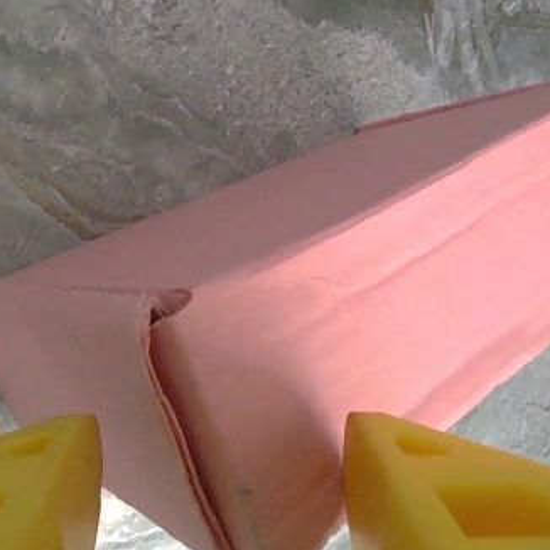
Q: The gripper must shift which way to line up with the paper box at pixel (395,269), left or right?
A: Right
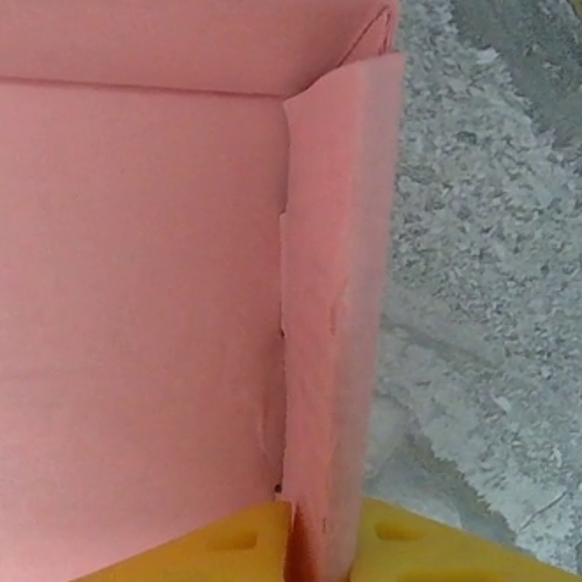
Q: The gripper must shift which way to line up with the box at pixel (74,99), left or right?
A: Left
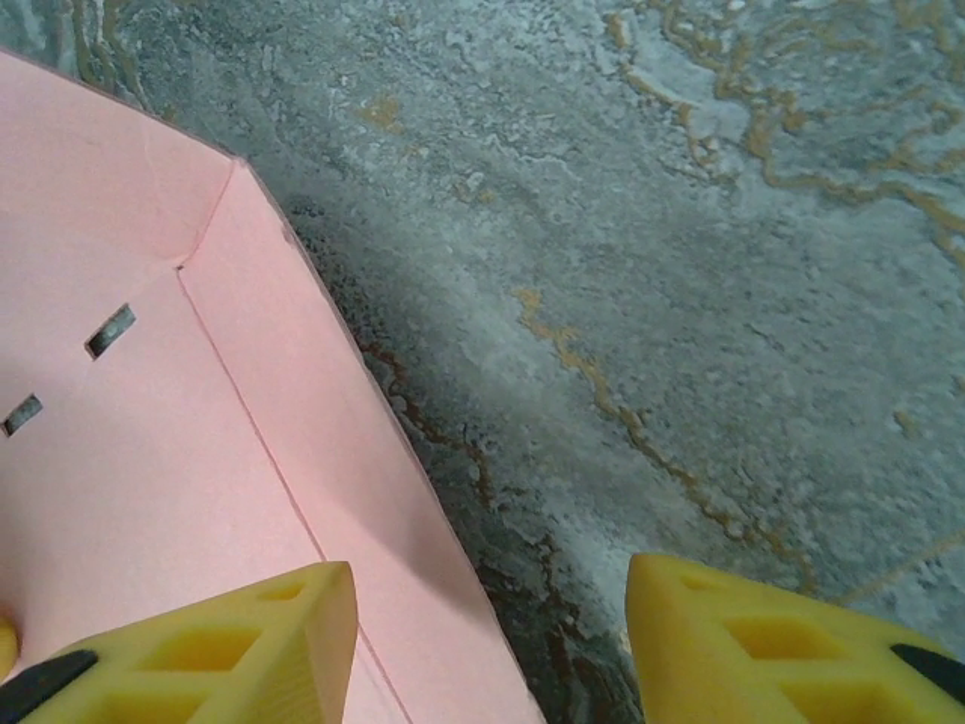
Q: The gripper must shift which way to line up with the pink box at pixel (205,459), left or right?
A: Left
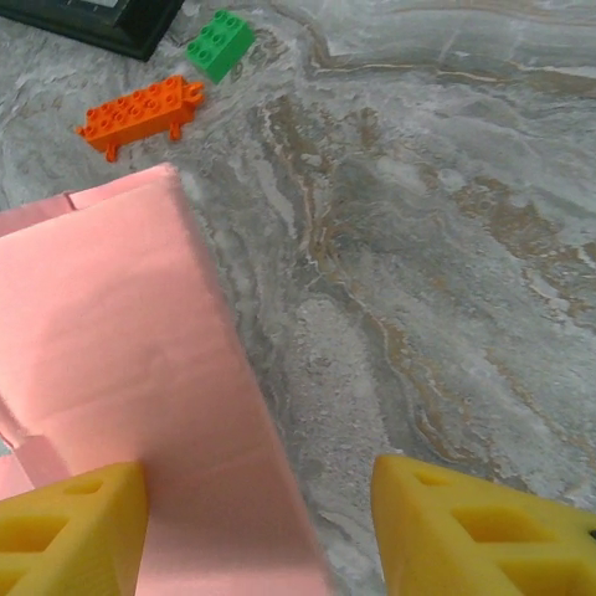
Q: The gripper must shift which way to line up with the green block, left or right?
A: Left
